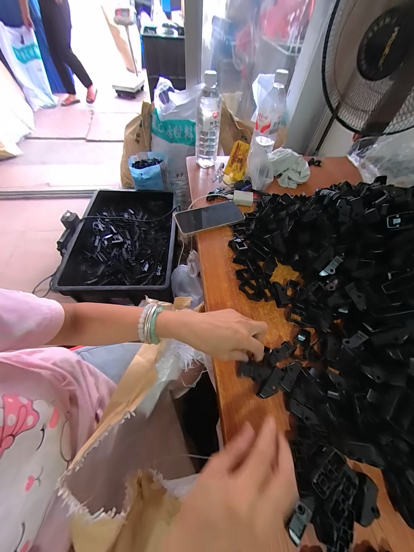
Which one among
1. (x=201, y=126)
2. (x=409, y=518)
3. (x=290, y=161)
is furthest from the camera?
(x=290, y=161)

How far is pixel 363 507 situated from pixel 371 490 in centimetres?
2.0

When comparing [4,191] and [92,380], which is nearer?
[92,380]

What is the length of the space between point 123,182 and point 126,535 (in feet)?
5.617

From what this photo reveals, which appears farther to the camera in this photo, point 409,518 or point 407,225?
point 407,225

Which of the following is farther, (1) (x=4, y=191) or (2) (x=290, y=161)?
(1) (x=4, y=191)

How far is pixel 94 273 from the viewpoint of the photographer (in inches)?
30.61

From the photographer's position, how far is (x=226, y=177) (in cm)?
57.9

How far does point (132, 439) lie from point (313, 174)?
0.844m

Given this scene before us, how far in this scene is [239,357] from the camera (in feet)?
0.935

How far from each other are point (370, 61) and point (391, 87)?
0.182 metres

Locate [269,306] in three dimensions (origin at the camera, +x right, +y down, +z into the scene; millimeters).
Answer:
(118, 58, 366)

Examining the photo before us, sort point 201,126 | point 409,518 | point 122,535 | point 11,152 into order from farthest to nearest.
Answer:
point 11,152
point 201,126
point 122,535
point 409,518

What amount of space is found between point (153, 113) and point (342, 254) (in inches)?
46.60

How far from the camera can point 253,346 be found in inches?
10.29

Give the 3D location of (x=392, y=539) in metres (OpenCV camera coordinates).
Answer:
(0.209, 0.297, 0.218)

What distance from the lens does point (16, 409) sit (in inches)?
8.01

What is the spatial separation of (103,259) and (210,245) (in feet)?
1.890

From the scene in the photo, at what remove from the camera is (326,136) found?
119.4 centimetres

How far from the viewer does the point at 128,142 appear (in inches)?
46.32

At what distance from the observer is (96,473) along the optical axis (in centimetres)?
28.0

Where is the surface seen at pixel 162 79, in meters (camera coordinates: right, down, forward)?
(-0.231, -1.018, 0.998)

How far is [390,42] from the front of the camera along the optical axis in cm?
44.6
